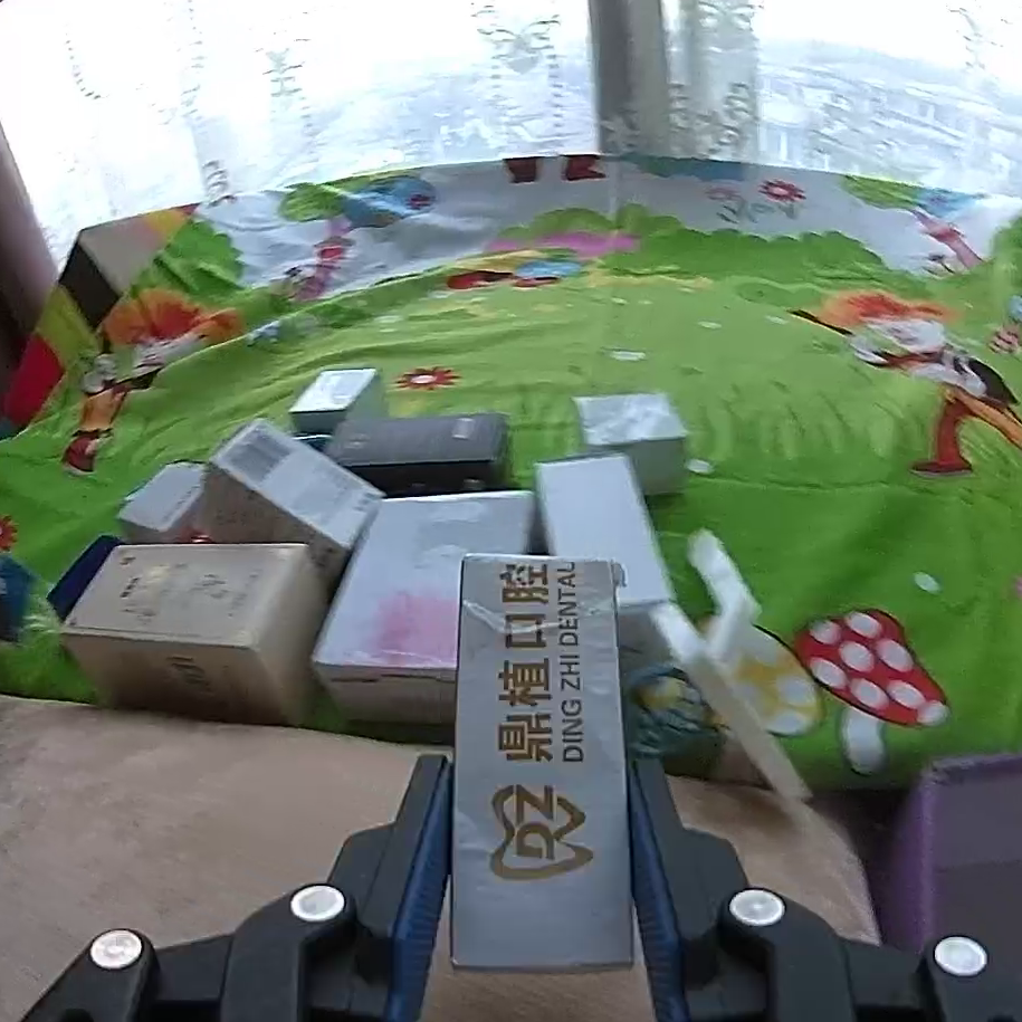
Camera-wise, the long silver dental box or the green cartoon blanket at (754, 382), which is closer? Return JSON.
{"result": "long silver dental box"}
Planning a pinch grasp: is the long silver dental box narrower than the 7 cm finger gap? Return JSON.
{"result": true}
